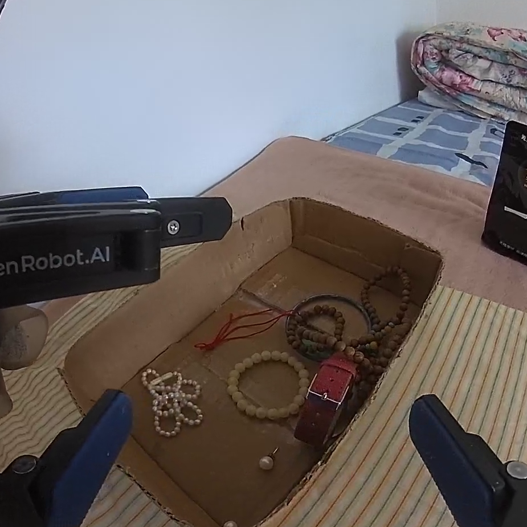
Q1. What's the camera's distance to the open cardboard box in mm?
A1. About 336 mm

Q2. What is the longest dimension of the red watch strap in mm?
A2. About 58 mm

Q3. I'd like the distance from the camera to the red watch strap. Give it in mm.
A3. About 185 mm

